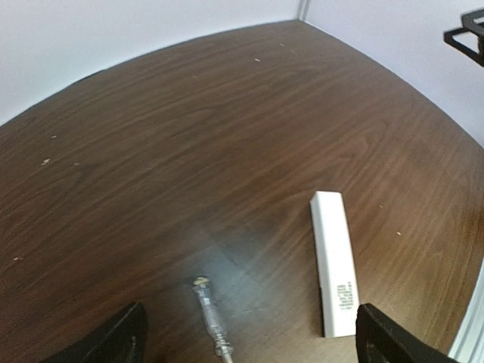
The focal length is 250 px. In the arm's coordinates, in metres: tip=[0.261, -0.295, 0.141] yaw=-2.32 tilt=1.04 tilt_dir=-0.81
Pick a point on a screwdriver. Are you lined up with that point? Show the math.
Screwdriver: at (202, 285)
Spot straight below the gripper: (234, 334)
Offset right in the image ≈ -0.031 m
Offset up in the image ≈ 0.042 m
Image right, in the arm's axes = (cos(yaw), sin(yaw)) = (cos(-2.32), sin(-2.32)) = (-0.681, -0.732)
Image up, in the arm's axes = (-sin(yaw), cos(yaw)) = (0.732, -0.681)
Move = offset right × image right + offset up × image up = -0.031 × (-0.681, -0.732) + 0.042 × (0.732, -0.681) = (0.052, -0.006) m
New position = tip + move = (0.261, -0.295) + (0.052, -0.006) = (0.313, -0.301) m
Length of the move = √(0.052² + (-0.006)²) = 0.052 m
Lined up (within 0.02 m)? 0.052 ≥ 0.02, so no
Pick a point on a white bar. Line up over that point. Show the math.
White bar: at (338, 286)
Spot straight below the gripper: (234, 334)
Offset right in the image ≈ 0.091 m
Offset up in the image ≈ 0.040 m
Image right, in the arm's axes = (cos(yaw), sin(yaw)) = (cos(-2.32), sin(-2.32)) = (-0.681, -0.732)
Image up, in the arm's axes = (-sin(yaw), cos(yaw)) = (0.732, -0.681)
Move = offset right × image right + offset up × image up = 0.091 × (-0.681, -0.732) + 0.040 × (0.732, -0.681) = (-0.033, -0.094) m
New position = tip + move = (0.261, -0.295) + (-0.033, -0.094) = (0.228, -0.389) m
Length of the move = √((-0.033)² + (-0.094)²) = 0.100 m
Lined up before the move (within 0.02 m)? 0.100 ≥ 0.02, so no
